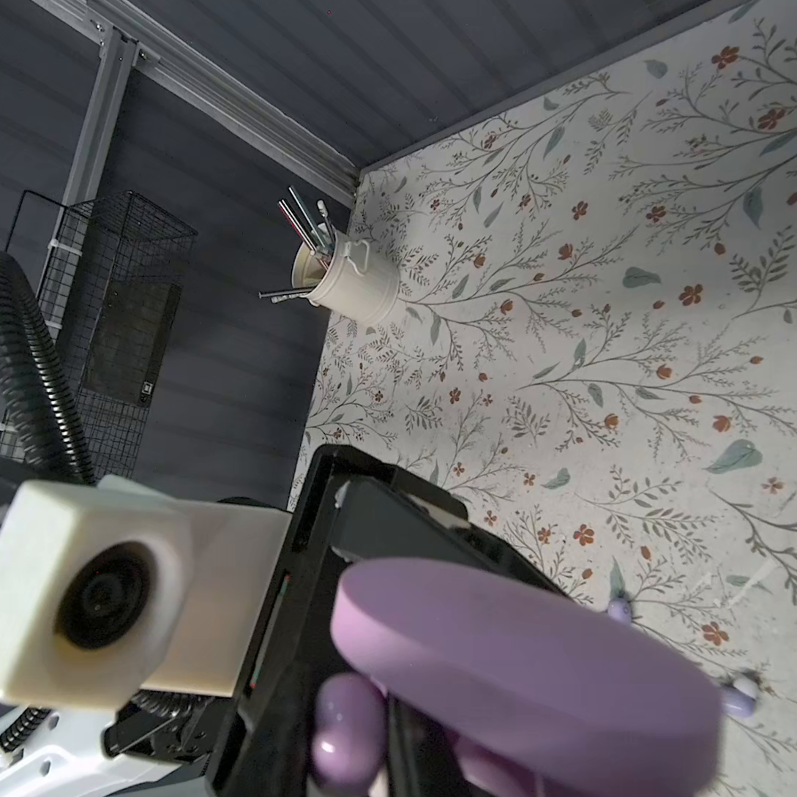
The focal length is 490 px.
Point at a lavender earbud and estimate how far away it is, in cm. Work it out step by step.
Position in the image: (345, 729)
Edges: (314, 732), (385, 739)
Size in the image = sqrt((385 - 314)^2 + (739 - 732)^2) = 71 px
Real size: about 1.1 cm
Distance = focal length * real size / size in the image = 490 * 1.1 / 71 = 7.6 cm
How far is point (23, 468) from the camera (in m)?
0.099
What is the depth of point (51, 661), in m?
0.081
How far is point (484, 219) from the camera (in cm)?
58.0
